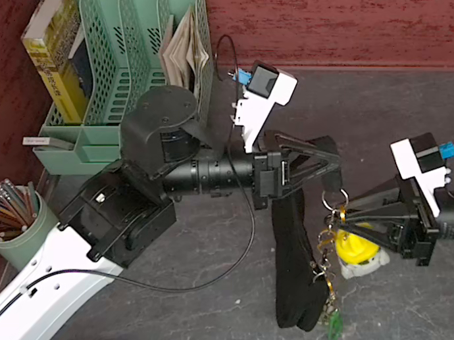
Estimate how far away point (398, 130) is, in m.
1.129
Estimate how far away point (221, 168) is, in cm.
49.5
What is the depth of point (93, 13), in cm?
104.7
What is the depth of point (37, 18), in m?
0.938
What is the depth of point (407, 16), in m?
1.146
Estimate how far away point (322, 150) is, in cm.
53.3
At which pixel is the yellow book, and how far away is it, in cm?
(47, 39), 92.2 cm
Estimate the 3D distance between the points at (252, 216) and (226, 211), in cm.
5.7
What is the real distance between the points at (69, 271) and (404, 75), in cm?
98.1
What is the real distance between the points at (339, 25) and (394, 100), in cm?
23.0
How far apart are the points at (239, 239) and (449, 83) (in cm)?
66.5
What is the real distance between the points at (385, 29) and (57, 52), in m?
0.742
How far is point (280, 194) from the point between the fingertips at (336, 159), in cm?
7.7
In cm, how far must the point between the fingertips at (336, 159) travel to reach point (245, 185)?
10.9
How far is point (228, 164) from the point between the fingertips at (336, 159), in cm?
12.6
